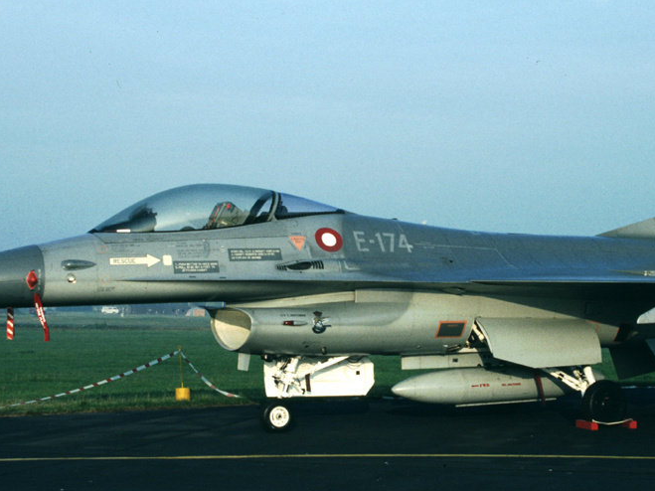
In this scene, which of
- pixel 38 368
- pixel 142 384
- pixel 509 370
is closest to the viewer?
pixel 509 370

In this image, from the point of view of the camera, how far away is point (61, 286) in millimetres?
11448

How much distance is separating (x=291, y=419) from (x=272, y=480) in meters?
3.67

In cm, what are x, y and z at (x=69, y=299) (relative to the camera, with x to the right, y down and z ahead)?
(-324, 68, 1164)

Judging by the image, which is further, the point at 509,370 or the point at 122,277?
the point at 509,370

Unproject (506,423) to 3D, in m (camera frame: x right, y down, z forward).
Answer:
(2.71, 2.70, 13.57)

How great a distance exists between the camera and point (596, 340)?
13.4 metres

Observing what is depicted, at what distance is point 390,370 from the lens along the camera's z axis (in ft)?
81.5

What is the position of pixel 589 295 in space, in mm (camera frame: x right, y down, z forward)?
(3964, 761, 13426)

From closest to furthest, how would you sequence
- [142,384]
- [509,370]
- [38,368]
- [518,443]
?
[518,443] → [509,370] → [142,384] → [38,368]

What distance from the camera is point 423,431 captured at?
41.9ft

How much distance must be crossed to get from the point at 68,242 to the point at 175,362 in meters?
19.5

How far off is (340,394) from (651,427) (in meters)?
4.57

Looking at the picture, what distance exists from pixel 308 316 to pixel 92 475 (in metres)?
3.78

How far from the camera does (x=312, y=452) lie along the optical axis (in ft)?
36.2

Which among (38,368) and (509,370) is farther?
(38,368)

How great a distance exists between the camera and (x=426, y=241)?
13.6m

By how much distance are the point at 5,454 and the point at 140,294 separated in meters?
2.48

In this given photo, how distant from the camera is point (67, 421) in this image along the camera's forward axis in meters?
14.6

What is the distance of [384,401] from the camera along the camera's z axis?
17224mm

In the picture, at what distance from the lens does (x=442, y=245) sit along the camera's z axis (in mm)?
13689

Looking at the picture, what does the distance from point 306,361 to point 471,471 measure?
4.06m

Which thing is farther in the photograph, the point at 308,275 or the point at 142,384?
the point at 142,384
